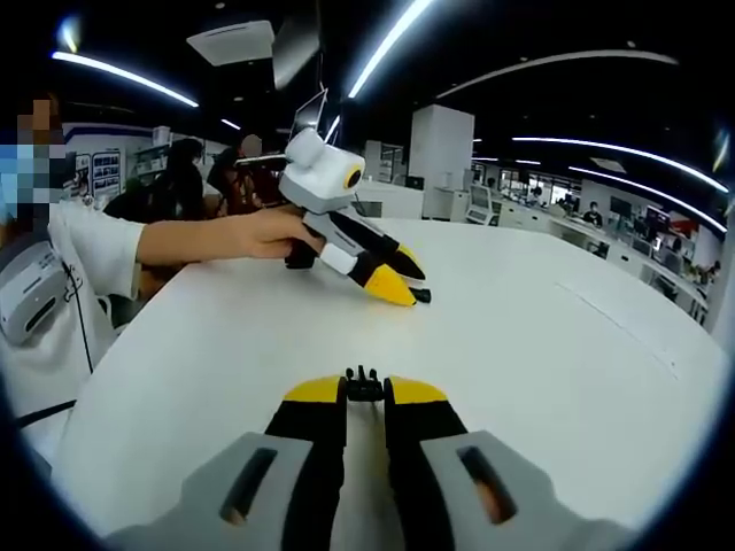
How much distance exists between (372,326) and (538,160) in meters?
6.217

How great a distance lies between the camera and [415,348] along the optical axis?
0.565 ft

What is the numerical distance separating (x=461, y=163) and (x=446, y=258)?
5.024 m

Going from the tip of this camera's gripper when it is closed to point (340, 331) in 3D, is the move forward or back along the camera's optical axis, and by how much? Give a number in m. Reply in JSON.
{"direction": "forward", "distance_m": 0.059}

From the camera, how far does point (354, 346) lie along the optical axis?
171mm

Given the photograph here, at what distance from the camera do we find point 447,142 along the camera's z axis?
4.275 metres

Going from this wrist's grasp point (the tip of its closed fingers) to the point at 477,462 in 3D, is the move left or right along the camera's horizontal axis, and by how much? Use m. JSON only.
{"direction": "right", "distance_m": 0.020}

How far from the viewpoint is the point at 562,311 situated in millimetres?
225

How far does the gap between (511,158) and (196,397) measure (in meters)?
6.560

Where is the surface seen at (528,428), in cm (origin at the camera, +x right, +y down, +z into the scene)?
(9.6, 9.2, 9.7)

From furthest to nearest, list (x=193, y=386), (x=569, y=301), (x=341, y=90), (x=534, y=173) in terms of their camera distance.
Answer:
(x=534, y=173) > (x=341, y=90) > (x=569, y=301) > (x=193, y=386)

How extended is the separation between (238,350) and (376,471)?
123 mm

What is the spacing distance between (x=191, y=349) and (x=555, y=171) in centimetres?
620.1

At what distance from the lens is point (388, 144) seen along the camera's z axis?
5.181 meters

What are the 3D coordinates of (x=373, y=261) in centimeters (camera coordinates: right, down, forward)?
(0.6, -1.1, 22.0)

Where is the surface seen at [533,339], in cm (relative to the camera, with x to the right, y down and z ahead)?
(15.3, 6.1, 17.9)

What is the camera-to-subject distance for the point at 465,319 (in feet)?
0.690

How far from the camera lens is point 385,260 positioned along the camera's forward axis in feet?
0.937

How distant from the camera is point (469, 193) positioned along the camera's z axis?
334.5 centimetres

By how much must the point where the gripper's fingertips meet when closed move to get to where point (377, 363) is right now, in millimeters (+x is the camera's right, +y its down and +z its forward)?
(-4, 6, 29)

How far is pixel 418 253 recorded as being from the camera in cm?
38.3

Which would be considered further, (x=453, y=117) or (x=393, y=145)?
(x=393, y=145)

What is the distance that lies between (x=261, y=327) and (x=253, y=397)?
0.072 meters

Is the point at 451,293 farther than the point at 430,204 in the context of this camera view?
No

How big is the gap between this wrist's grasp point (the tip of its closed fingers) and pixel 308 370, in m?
0.053

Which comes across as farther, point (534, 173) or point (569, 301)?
point (534, 173)

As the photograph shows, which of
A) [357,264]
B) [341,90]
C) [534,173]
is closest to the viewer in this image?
[357,264]
